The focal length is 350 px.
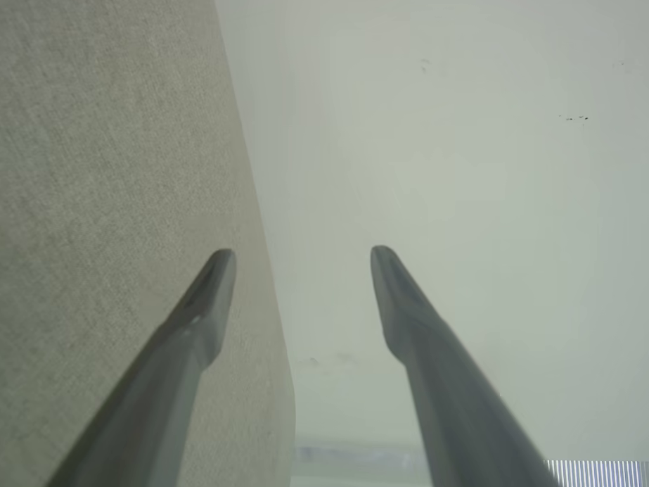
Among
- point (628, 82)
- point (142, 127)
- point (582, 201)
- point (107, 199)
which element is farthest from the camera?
point (582, 201)

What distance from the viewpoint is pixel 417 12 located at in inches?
19.43

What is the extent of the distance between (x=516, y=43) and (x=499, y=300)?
0.54 metres

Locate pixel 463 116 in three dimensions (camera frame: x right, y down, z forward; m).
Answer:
(0.235, -0.215, 0.575)

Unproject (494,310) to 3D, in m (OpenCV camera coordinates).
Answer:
(0.403, 0.159, 0.822)

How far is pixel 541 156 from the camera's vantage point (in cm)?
60.2

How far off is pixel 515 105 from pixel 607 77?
14.0 cm

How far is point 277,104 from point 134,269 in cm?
48.0

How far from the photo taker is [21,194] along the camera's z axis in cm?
12.4

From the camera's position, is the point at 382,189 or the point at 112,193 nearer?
the point at 112,193

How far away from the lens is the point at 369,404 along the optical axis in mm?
1098

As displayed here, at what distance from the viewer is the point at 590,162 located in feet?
1.97

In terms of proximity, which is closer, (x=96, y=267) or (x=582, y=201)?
(x=96, y=267)

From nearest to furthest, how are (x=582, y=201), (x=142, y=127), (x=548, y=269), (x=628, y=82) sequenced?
(x=142, y=127)
(x=628, y=82)
(x=582, y=201)
(x=548, y=269)

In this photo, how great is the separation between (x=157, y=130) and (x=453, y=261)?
677 mm

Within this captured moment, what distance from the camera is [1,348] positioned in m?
0.12

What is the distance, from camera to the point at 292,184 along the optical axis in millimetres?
675

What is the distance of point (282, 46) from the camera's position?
536 mm

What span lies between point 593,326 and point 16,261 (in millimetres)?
1052

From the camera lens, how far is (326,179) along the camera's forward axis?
664 mm

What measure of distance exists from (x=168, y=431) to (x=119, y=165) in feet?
0.50

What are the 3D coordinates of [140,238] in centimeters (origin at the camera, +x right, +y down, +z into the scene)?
(-10.1, -0.3, 18.6)

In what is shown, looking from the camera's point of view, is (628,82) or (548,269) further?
(548,269)
